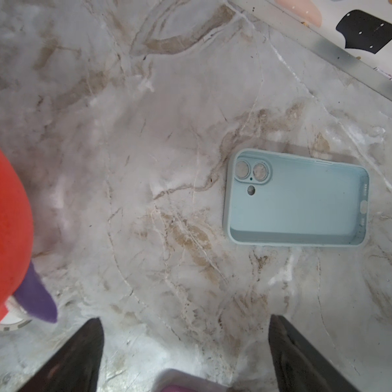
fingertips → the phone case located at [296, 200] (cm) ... 15.9
